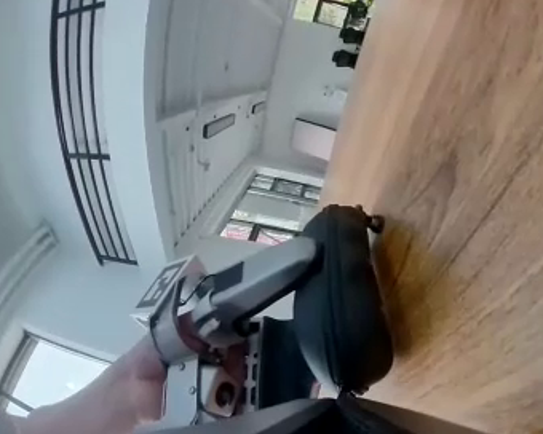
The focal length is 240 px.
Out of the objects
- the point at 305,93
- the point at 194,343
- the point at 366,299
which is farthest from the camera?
the point at 305,93

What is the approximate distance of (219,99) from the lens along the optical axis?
3.838 m

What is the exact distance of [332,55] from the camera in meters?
4.867

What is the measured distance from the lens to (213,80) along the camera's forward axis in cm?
345.0

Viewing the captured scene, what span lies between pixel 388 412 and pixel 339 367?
3.2cm

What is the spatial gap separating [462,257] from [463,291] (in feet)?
0.056

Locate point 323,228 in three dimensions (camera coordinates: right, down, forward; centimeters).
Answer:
(3.3, 0.7, 15.8)

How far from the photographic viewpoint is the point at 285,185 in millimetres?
5809

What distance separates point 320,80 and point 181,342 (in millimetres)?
6034

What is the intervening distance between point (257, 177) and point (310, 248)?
5881mm

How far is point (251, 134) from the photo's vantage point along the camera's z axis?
5.726 metres

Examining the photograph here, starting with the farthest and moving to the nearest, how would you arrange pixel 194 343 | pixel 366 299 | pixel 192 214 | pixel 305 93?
pixel 305 93
pixel 192 214
pixel 194 343
pixel 366 299

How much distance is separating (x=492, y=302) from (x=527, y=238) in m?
0.029

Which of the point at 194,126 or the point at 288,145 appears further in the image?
the point at 288,145

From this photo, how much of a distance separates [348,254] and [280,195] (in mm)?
5401

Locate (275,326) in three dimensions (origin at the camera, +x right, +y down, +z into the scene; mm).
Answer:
(0, 88, 187)

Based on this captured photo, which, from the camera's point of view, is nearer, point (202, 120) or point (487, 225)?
point (487, 225)

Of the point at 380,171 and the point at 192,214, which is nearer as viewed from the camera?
the point at 380,171

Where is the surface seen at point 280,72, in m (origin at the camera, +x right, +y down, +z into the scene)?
(0.069, -3.166, 5.265)

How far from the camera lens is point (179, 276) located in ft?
0.638

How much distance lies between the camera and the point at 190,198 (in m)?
3.818

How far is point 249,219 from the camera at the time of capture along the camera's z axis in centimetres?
479.1

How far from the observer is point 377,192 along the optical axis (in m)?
0.251
